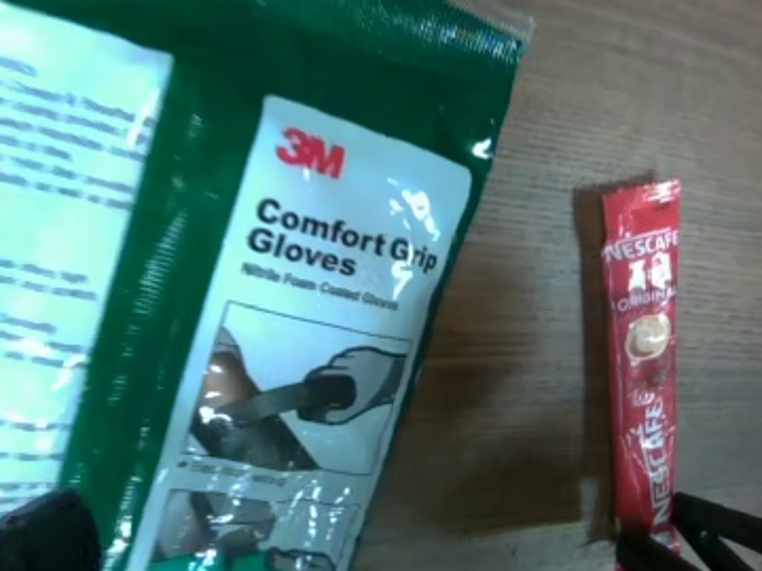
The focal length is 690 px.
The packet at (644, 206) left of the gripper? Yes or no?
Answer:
No
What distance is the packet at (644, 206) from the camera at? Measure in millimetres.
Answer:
220
